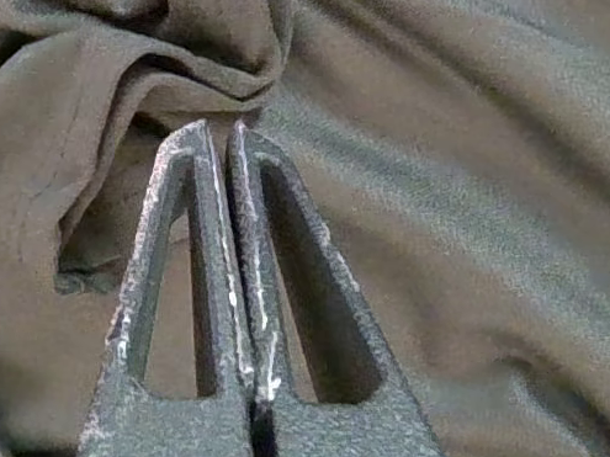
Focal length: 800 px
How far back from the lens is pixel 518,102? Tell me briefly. Along the camera's viewing axis, pixel 518,102 is 18.5 cm out.
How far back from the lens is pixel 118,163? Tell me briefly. Along the camera's viewing axis, pixel 118,163 is 19.1 cm out.
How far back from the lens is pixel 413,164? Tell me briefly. Along the camera's viewing axis, pixel 413,164 is 19.2 cm out.
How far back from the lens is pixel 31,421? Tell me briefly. Along the camera's viewing axis, pixel 31,421 is 22.1 cm out.
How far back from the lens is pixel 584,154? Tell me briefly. Along the camera's viewing axis, pixel 584,154 is 18.9 cm out.
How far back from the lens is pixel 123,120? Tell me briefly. Along the camera's viewing axis, pixel 123,120 is 17.3 cm out.
